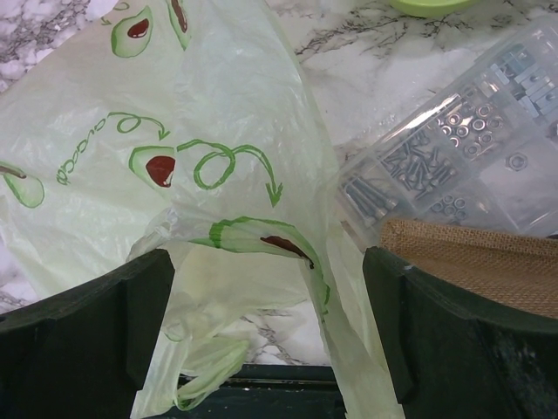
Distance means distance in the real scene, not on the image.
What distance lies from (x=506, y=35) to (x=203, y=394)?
0.431 meters

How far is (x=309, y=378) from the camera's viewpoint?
0.357 metres

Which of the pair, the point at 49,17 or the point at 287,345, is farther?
the point at 49,17

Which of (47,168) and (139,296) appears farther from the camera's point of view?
(47,168)

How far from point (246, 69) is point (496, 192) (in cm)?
24.1

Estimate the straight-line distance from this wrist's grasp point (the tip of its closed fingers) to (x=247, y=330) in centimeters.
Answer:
24.7

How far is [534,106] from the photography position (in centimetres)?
27.7

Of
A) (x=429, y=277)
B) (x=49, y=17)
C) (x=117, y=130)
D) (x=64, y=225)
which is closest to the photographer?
(x=429, y=277)

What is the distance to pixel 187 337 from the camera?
27.1 centimetres

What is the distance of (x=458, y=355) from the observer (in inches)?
2.86

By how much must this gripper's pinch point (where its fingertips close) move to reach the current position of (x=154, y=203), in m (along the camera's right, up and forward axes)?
(-0.084, 0.025, 0.093)

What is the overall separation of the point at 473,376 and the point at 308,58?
1.027 ft

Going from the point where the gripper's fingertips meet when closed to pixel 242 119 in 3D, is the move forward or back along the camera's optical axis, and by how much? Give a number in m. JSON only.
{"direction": "forward", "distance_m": 0.021}

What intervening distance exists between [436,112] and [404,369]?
0.255m

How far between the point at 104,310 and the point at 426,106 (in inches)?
11.72

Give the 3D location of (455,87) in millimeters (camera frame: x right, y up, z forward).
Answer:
(150, 106, 292)

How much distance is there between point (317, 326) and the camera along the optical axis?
0.348m

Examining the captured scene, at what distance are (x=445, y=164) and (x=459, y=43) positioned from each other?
4.10 inches

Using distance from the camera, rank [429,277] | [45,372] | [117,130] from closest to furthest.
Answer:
1. [45,372]
2. [429,277]
3. [117,130]

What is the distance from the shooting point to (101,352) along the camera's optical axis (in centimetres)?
9.2

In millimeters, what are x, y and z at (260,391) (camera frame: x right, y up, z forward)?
(-23, -197, 373)

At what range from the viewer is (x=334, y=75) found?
12.58 inches

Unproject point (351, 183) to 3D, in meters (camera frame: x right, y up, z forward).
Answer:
(0.066, 0.026, 0.320)

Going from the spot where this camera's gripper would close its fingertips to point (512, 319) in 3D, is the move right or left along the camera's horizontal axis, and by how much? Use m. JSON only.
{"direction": "right", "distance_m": 0.055}

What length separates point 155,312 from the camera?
0.129m

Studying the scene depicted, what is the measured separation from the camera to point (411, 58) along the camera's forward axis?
0.302 meters

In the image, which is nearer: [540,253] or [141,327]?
[141,327]
